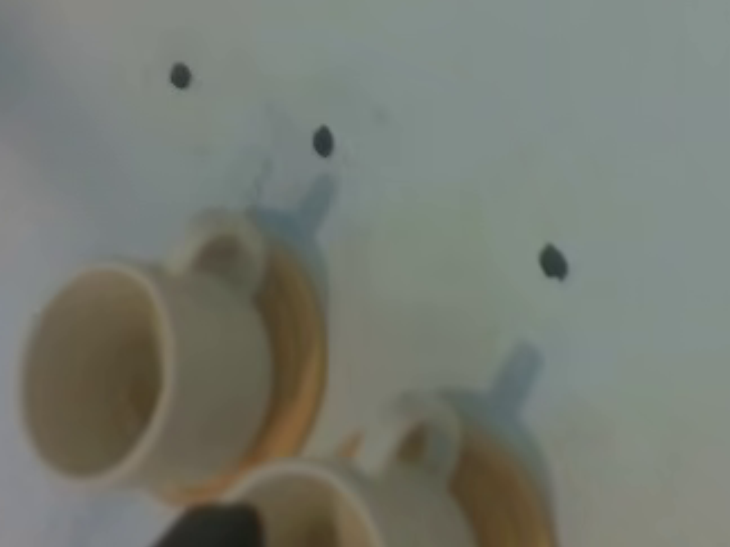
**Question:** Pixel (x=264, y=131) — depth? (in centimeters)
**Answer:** 37.0 cm

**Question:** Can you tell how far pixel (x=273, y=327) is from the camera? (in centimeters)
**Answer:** 35.2 cm

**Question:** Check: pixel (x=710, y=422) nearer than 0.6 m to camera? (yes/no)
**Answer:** yes

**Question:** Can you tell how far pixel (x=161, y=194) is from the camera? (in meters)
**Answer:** 0.390 m

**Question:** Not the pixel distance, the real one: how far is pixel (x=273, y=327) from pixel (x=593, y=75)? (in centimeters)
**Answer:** 10.5 cm

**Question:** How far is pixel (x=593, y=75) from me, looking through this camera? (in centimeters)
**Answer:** 31.0 cm

